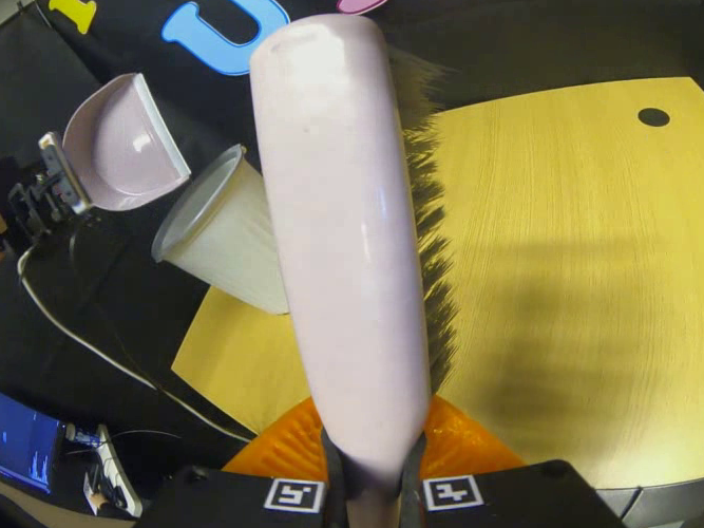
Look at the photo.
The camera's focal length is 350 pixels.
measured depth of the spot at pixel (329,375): 0.083 meters.
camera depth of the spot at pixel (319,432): 0.093 meters.
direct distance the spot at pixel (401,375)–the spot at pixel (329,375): 0.018 meters.
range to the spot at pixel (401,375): 0.082 meters.
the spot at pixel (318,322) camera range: 0.081 meters.
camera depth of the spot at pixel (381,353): 0.080 meters.
